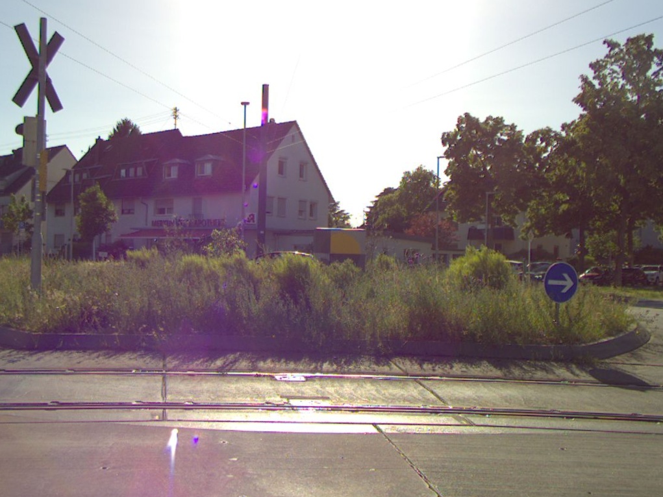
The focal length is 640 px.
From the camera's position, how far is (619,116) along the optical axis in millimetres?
38182

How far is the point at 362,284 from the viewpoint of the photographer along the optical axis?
35.5 feet

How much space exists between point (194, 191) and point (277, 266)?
37.0m

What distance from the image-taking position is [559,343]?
9632 mm

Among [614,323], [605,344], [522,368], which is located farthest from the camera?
[614,323]

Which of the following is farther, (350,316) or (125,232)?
(125,232)

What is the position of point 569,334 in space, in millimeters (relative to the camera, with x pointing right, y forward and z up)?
(3393, 9912, -1198)

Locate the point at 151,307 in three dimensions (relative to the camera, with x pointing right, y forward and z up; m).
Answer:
(-2.70, 9.33, -0.86)

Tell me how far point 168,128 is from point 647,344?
1971 inches

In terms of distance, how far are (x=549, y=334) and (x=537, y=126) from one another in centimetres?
3105

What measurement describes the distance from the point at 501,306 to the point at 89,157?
55.0 m

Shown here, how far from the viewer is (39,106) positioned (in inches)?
364

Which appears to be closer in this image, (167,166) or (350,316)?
(350,316)

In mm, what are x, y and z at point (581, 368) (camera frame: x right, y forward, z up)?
(2985, 8330, -1408)

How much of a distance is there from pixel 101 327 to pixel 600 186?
3363cm

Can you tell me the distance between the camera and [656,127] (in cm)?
3618

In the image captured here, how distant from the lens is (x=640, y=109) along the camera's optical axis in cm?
3813

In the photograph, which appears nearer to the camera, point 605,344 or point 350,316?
point 350,316

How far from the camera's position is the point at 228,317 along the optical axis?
9.32 metres

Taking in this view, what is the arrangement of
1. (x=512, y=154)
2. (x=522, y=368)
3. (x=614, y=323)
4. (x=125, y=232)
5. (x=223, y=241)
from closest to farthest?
(x=522, y=368) → (x=614, y=323) → (x=223, y=241) → (x=512, y=154) → (x=125, y=232)

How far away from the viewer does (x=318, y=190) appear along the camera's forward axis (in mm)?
49891

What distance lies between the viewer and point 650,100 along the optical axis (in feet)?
119

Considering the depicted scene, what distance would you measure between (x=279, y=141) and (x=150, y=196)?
11.4 m
